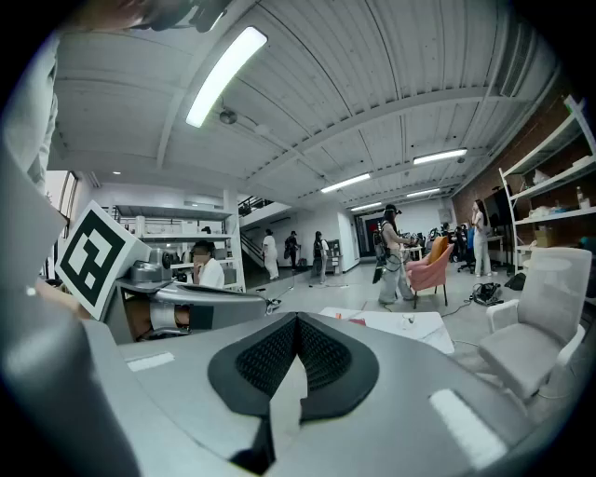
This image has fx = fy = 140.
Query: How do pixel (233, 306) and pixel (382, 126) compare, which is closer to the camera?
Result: Pixel (233, 306) is nearer.
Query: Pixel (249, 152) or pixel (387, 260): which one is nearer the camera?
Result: Looks like pixel (387, 260).
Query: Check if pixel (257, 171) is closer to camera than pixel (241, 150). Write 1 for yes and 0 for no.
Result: 0
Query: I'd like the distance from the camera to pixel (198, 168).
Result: That's 2.34 m.
